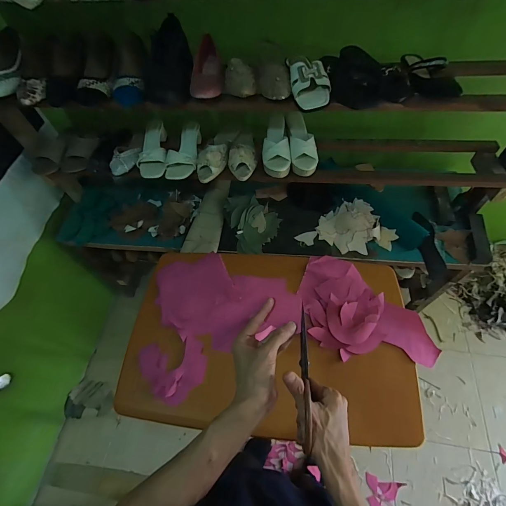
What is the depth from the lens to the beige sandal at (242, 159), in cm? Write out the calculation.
Opposite edges: (242, 132), (242, 181)
Physical size parallel to the image plane ≈ 15.4 cm
Apparent size = 181 − 132 = 49 px
Focal length ≈ 290 px
Depth = focal length × physical size ÷ apparent size = 290 × 15.4 ÷ 49 = 91.1 cm
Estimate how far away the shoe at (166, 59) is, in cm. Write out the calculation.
Opposite edges: (171, 12), (163, 104)
Physical size parallel to the image plane ≈ 22.6 cm
Apparent size = √((171 − 163)² + (104 − 12)²) = 92 px
Depth = focal length × physical size ÷ apparent size = 290 × 22.6 ÷ 92 = 71.2 cm
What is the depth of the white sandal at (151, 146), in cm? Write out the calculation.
Opposite edges: (154, 120), (151, 179)
Physical size parallel to the image plane ≈ 19.6 cm
Apparent size = √((154 − 151)² + (179 − 120)²) = 59 px
Depth = focal length × physical size ÷ apparent size = 290 × 19.6 ÷ 59 = 96.3 cm
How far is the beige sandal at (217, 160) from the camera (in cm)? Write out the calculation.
Opposite edges: (222, 131), (203, 183)
Physical size parallel to the image plane ≈ 17.6 cm
Apparent size = √((222 − 203)² + (183 − 131)²) = 55 px
Depth = focal length × physical size ÷ apparent size = 290 × 17.6 ÷ 55 = 92.8 cm
